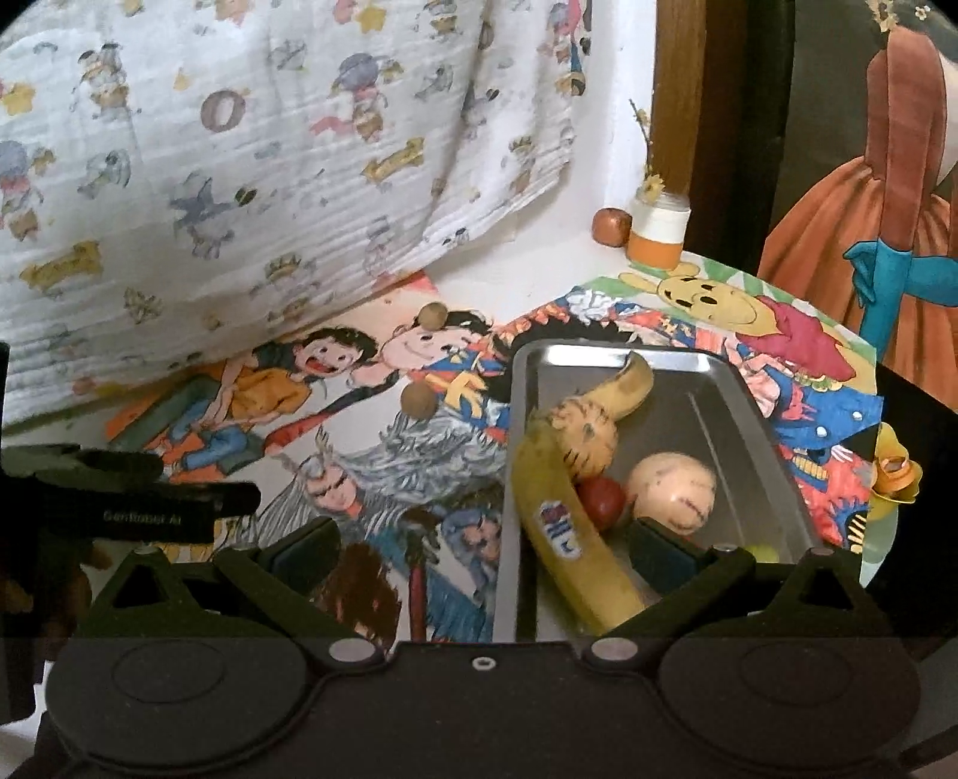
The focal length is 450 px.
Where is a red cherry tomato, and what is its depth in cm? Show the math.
Pixel: (602, 502)
Edge pixels: (591, 477), (617, 522)
Apparent size = sqrt((617 - 591)^2 + (522 - 477)^2) = 52 px
Actual size ≈ 3.0 cm
Distance from the camera = focal length * actual size / apparent size = 450 * 3.0 / 52 = 26.0 cm
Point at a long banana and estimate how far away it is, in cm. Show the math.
Pixel: (563, 528)
Edge pixels: (532, 544), (586, 516)
Apparent size = sqrt((586 - 532)^2 + (544 - 516)^2) = 61 px
Actual size ≈ 3.2 cm
Distance from the camera = focal length * actual size / apparent size = 450 * 3.2 / 61 = 23.6 cm
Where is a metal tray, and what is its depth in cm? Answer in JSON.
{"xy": [728, 384], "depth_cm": 35.2}
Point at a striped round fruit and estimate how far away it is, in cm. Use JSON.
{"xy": [584, 441], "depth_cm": 25.7}
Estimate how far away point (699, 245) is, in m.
0.684
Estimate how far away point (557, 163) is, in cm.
51.6
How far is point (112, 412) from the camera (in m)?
0.304
